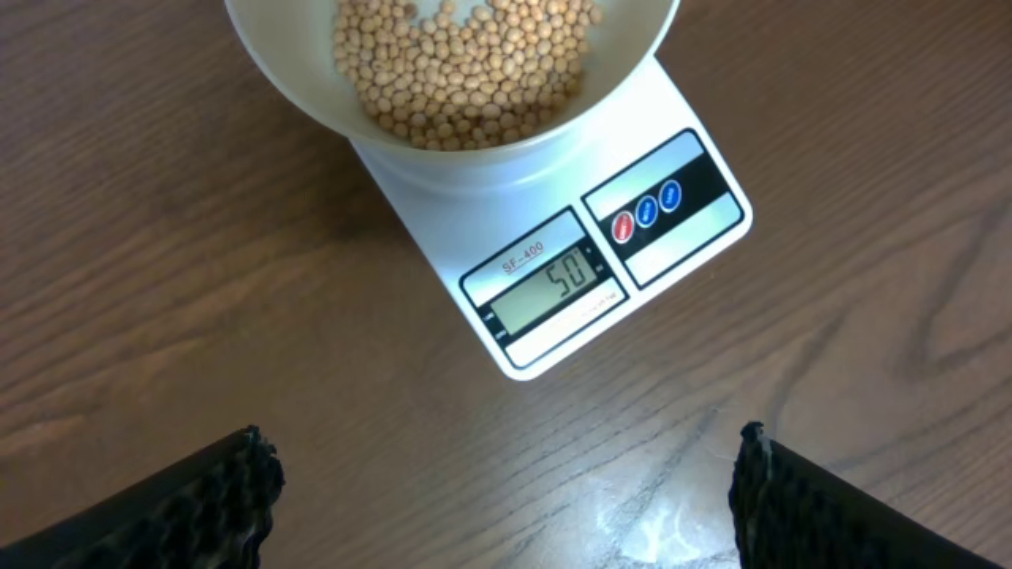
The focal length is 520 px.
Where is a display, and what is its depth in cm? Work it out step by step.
Pixel: (566, 275)
Endpoints: (501, 320), (587, 263)
Apparent span = sqrt((587 - 501)^2 + (320 - 263)^2) = 103 px
True span ≈ 5.1 cm
Distance from the camera = focal length * true span / apparent span = 520 * 5.1 / 103 = 25.7 cm
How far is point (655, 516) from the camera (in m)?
0.263
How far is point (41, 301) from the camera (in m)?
0.269
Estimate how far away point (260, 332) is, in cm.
26.9
